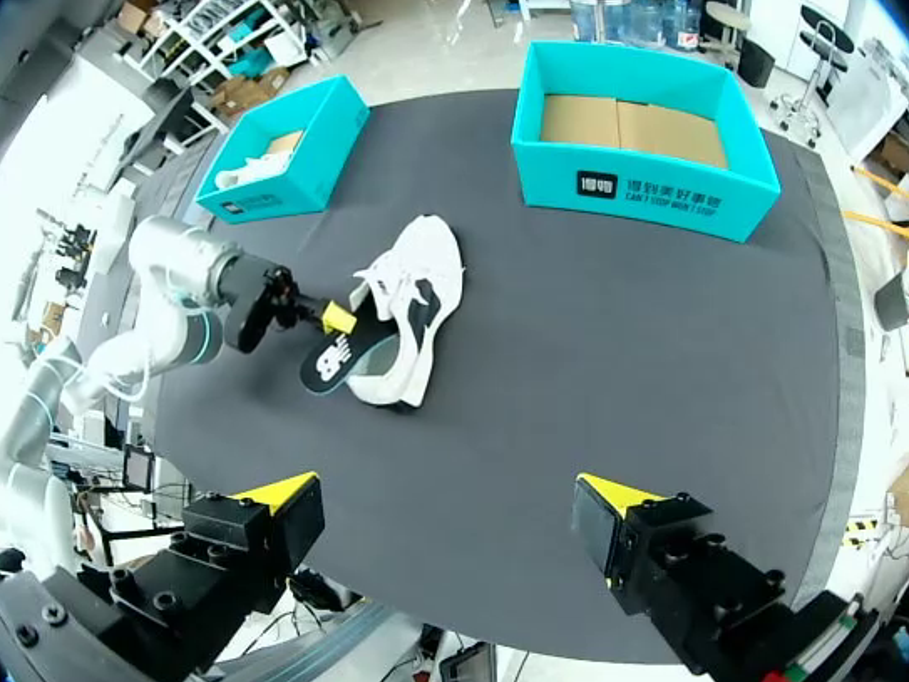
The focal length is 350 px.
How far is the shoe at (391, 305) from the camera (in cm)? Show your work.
Actual size ≈ 12.8 cm
Edge pixels: (354, 291), (441, 324)
Size in pixels = √((441 - 354)² + (324 - 291)²) = 93 px
Distance = focal length × actual size / size in pixels = 350 × 12.8 / 93 = 48.2 cm
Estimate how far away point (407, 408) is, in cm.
49.8
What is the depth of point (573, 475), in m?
0.410
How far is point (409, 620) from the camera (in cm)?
77.6
